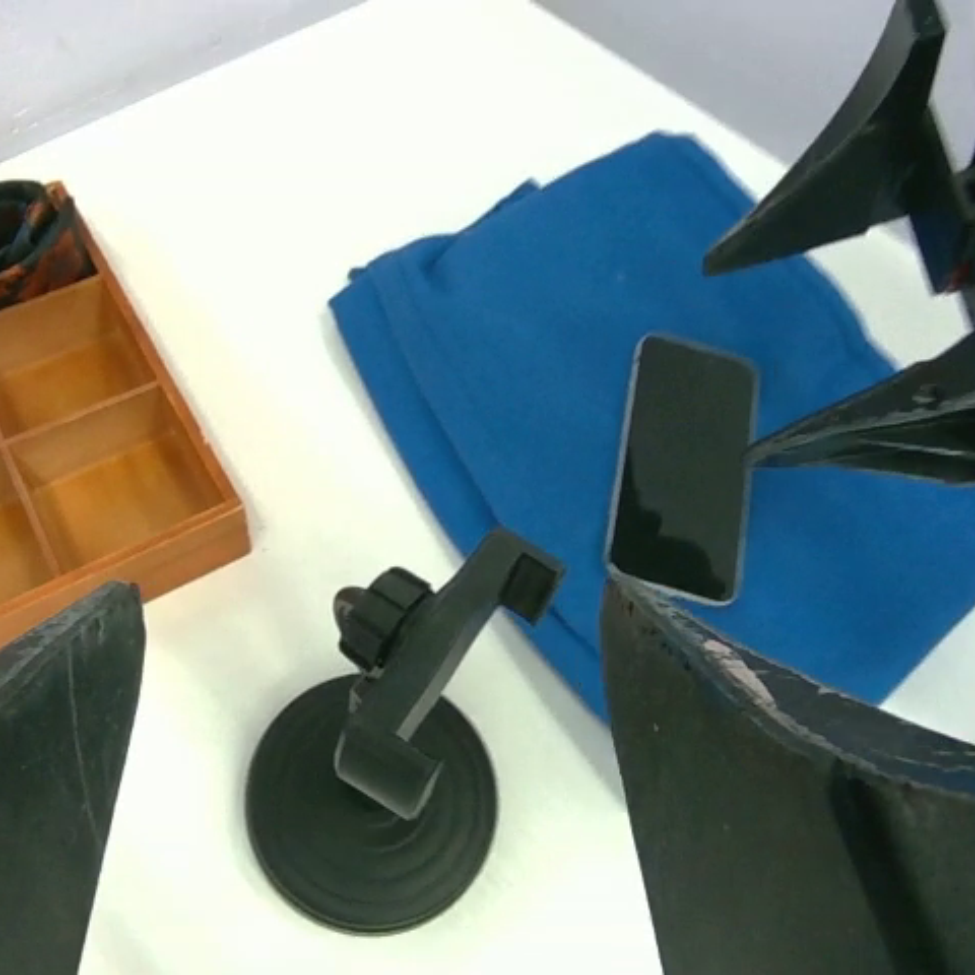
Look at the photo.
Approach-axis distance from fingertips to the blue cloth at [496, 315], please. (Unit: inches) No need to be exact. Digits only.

12

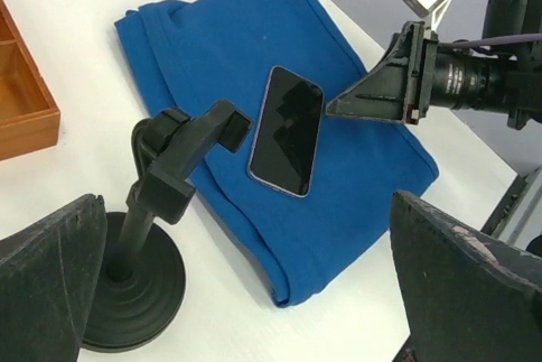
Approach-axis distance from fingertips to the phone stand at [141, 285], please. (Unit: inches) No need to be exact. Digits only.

3

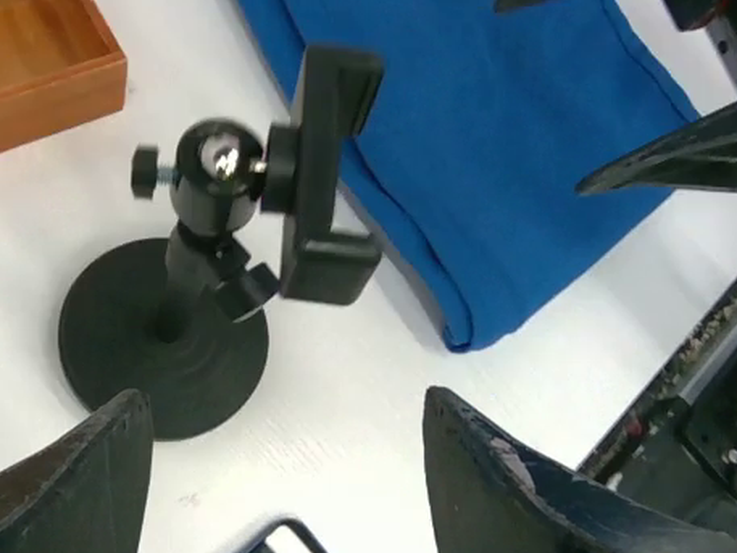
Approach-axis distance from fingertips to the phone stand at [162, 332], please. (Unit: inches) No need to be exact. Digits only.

6

